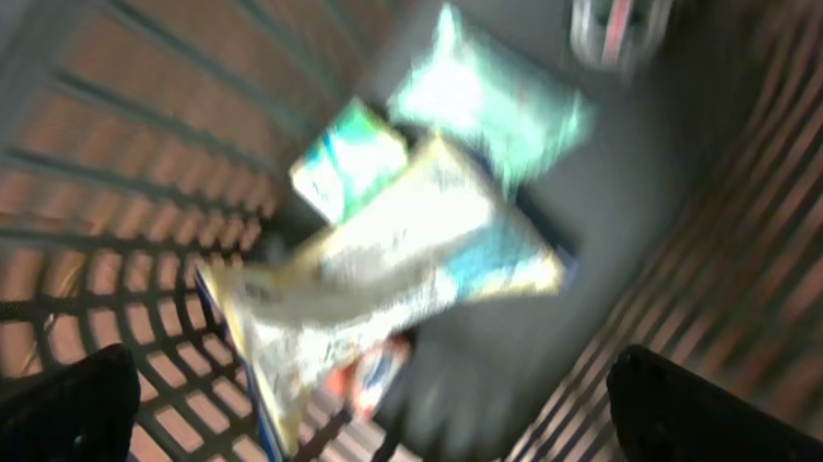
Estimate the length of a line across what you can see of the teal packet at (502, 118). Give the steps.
Real size: about 12.5 cm
Edges: (417, 61), (559, 157)
Size in pixels = sqrt((559 - 417)^2 + (157 - 61)^2) = 171 px
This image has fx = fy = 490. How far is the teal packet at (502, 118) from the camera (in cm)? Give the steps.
Depth = focal length * real size / size in pixels = 490 * 12.5 / 171 = 35.8 cm
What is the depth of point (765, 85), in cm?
28.7
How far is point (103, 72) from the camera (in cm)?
19.6
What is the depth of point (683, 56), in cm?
31.8
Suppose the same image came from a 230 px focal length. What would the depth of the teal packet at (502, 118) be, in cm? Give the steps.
Depth = focal length * real size / size in pixels = 230 * 12.5 / 171 = 16.8 cm
